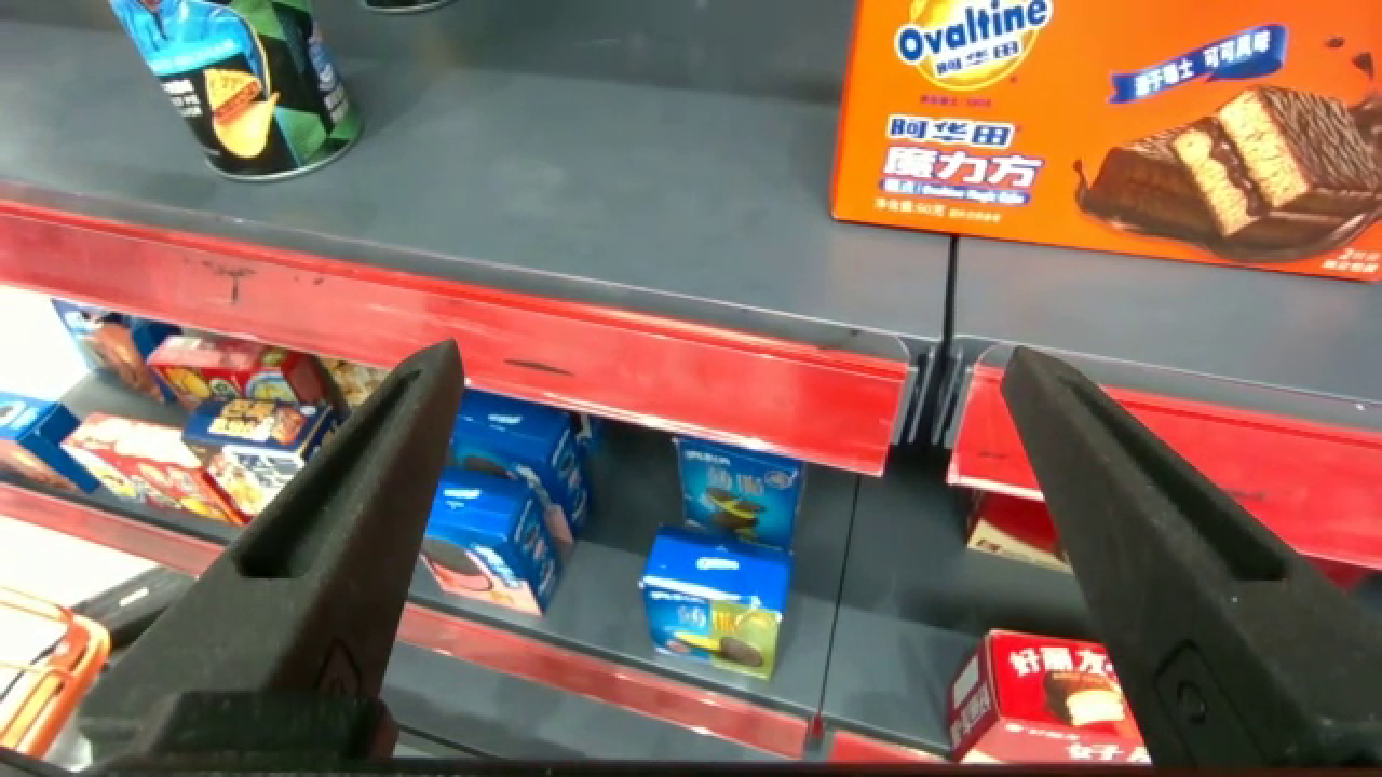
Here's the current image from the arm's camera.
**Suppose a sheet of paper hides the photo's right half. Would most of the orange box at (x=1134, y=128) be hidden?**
yes

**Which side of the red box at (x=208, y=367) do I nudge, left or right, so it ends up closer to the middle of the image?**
left

